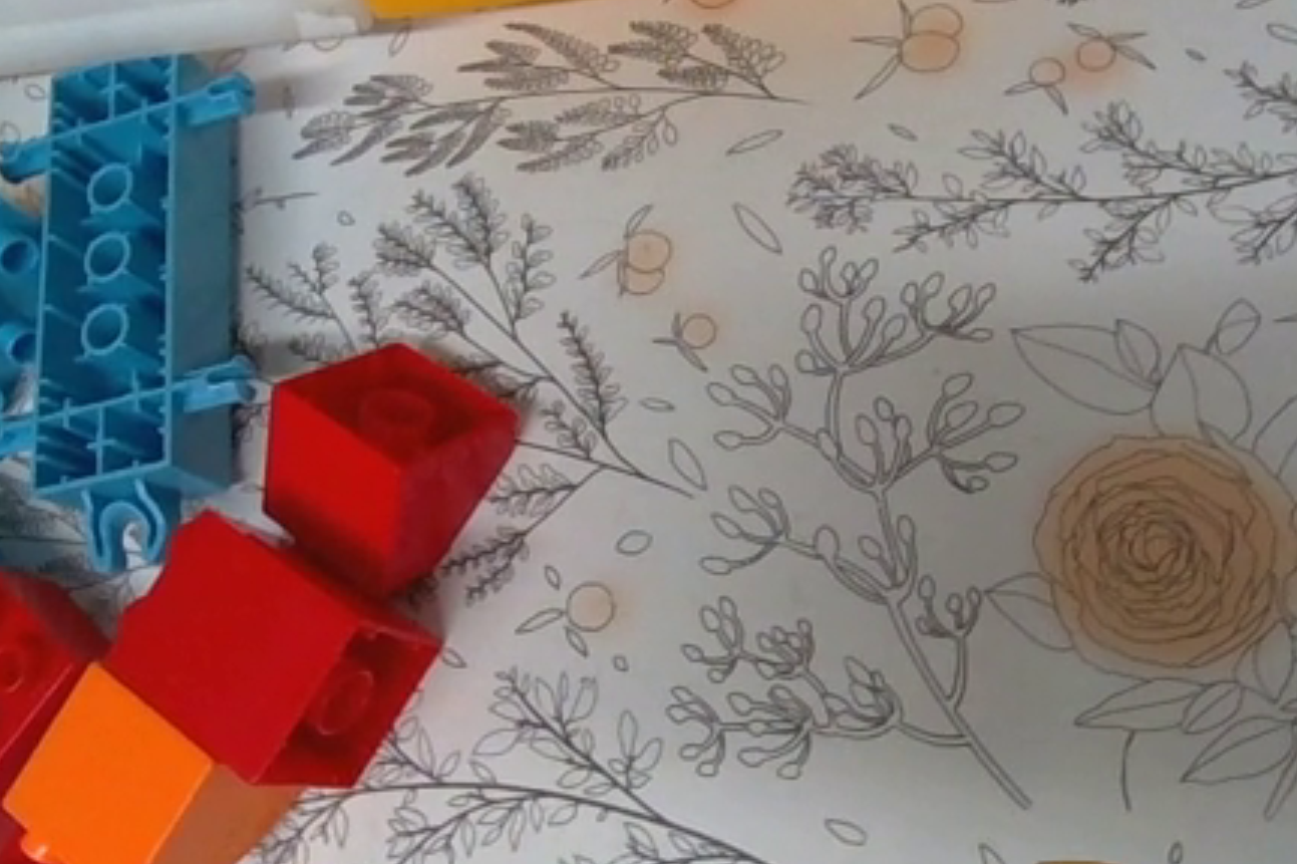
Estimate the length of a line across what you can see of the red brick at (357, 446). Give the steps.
Actual size ≈ 4.2 cm
Edge pixels: (271, 391), (468, 518)
Apparent size = √((468 - 271)² + (518 - 391)²) = 234 px
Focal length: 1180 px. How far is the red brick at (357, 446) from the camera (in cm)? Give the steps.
Distance from the camera = focal length · actual size / apparent size = 1180 · 4.2 / 234 = 21.2 cm
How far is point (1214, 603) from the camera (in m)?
0.186
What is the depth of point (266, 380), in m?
0.244
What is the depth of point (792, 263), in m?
0.221
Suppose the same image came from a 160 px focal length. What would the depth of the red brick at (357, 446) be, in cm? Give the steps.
Distance from the camera = focal length · actual size / apparent size = 160 · 4.2 / 234 = 2.9 cm
